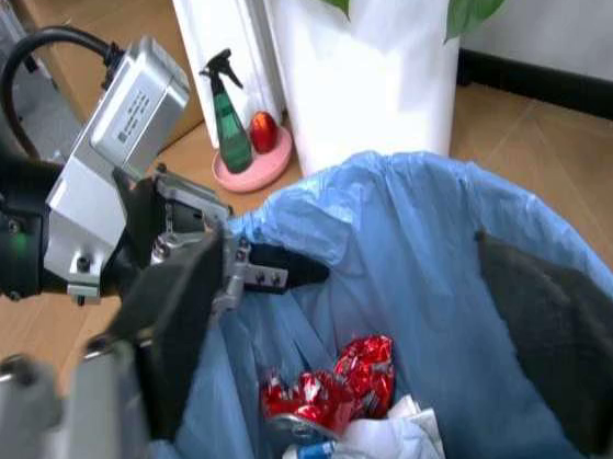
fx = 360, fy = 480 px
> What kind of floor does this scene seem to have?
A brown, wood-look floor
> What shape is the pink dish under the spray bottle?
Round
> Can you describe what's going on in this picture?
A robotic gripper is positioned over a bin lined with a blue plastic bag, which holds crumpled shiny red items and some white scraps. Behind it, a green spray bottle and a red object sit on a pink dish next to a large white planter. More robot hardware, in silver and black with a cable, fills the left side.
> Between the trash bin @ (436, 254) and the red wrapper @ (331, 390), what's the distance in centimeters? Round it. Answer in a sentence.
The direct distance between the trash bin @ (436, 254) and the red wrapper @ (331, 390) works out to 11 cm.
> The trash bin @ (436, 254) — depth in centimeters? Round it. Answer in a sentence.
The distance between the lens and the trash bin @ (436, 254) is 21 cm.
